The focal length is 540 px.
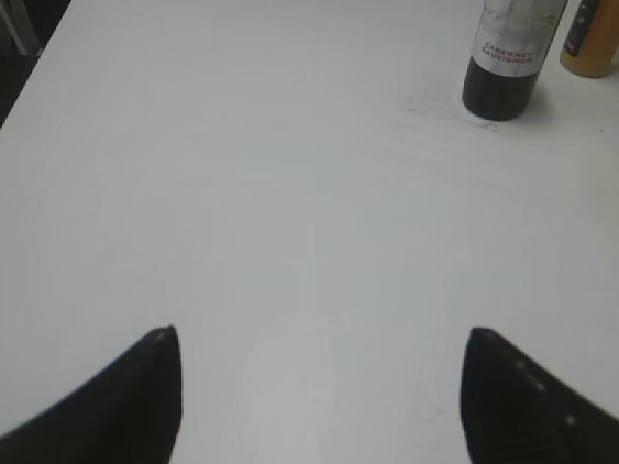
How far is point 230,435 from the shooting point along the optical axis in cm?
31.3

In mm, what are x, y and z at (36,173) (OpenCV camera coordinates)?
(-225, -49, 449)

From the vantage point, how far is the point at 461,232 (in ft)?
1.312

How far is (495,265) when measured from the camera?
1.247ft

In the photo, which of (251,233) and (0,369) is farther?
(251,233)

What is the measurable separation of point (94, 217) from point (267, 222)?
5.30 inches

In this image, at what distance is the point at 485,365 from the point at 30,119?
49.9 cm

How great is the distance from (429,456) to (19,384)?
0.249 meters

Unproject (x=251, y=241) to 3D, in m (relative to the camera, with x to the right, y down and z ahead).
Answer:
(-0.043, 0.007, 0.399)

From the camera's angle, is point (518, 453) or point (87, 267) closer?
point (518, 453)

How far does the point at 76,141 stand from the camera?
0.473m

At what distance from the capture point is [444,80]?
1.689 ft

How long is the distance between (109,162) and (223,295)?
0.172 meters

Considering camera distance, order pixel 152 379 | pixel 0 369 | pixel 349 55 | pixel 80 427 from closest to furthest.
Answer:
pixel 80 427 < pixel 152 379 < pixel 0 369 < pixel 349 55

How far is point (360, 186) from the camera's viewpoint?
43.1 cm

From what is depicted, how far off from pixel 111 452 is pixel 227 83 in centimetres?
47.4

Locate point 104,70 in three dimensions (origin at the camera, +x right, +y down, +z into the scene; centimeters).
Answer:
(-20.2, -16.0, 53.6)

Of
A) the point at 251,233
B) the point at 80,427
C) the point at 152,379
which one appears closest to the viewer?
the point at 80,427

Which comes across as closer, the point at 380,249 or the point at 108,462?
the point at 108,462

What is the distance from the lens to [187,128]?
481 millimetres

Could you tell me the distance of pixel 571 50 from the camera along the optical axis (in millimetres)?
504

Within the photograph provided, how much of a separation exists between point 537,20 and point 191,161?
288 mm

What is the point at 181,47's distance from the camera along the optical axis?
1.835ft
